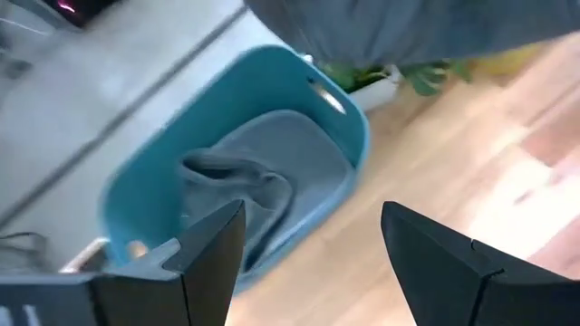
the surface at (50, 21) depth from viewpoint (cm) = 225.5
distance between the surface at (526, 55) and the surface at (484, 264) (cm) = 36.1
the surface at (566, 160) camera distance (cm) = 30.7
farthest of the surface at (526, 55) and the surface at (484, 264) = surface at (526, 55)
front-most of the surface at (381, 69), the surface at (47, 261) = surface at (381, 69)
